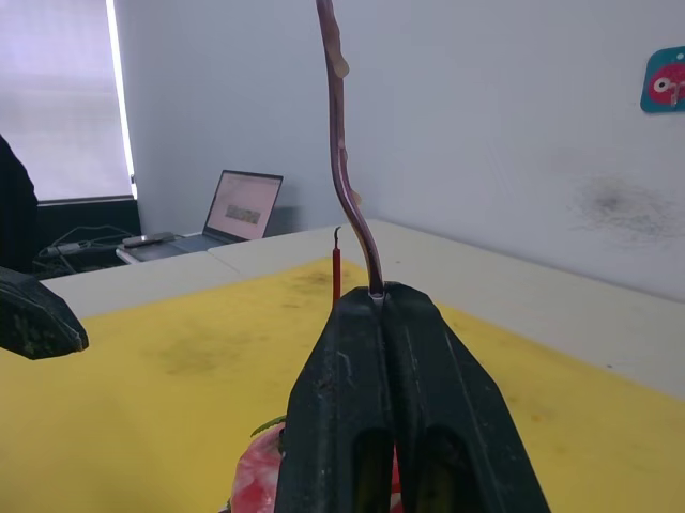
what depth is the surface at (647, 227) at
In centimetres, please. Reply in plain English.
The surface at (647, 227) sits 55.7 cm from the camera.
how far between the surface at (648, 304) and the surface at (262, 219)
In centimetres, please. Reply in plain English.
The Euclidean distance from the surface at (648, 304) to the surface at (262, 219) measures 89.8 cm.
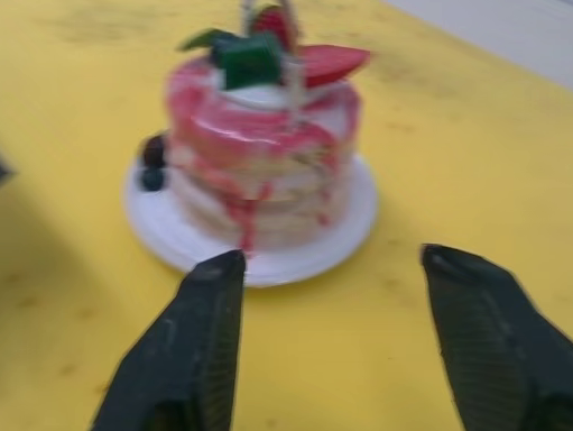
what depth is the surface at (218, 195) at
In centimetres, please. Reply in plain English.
The surface at (218, 195) sits 17.9 cm from the camera.
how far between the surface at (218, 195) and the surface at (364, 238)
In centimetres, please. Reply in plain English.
The Euclidean distance from the surface at (218, 195) to the surface at (364, 238) measures 8.1 cm.
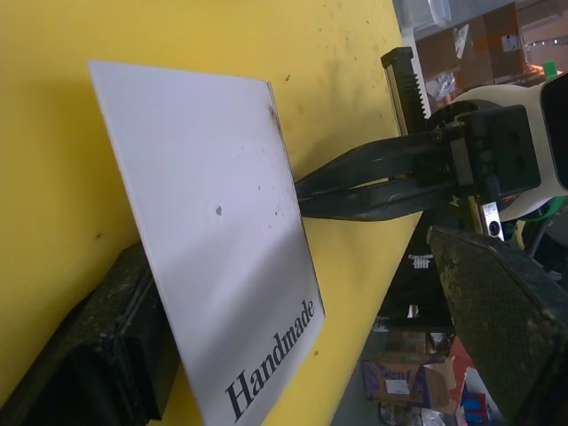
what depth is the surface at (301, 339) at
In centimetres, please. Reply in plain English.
The surface at (301, 339) sits 10.5 cm from the camera.
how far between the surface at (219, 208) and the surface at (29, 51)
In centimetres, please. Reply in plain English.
The Euclidean distance from the surface at (219, 208) to the surface at (29, 51) measures 4.8 cm.
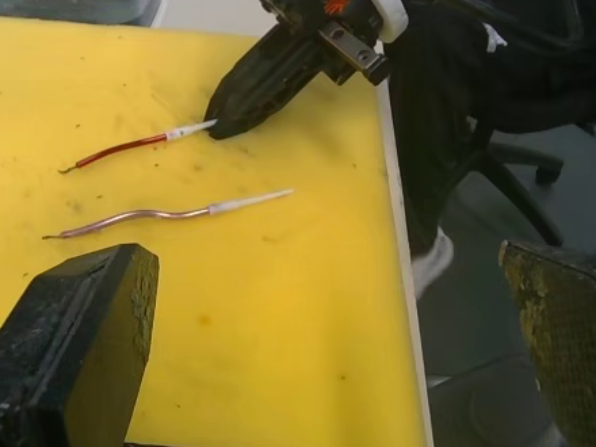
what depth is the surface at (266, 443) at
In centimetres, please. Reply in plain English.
The surface at (266, 443) sits 17.3 cm from the camera.
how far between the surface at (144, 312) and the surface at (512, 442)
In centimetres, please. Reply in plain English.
The Euclidean distance from the surface at (144, 312) to the surface at (512, 442) measures 30.4 cm.
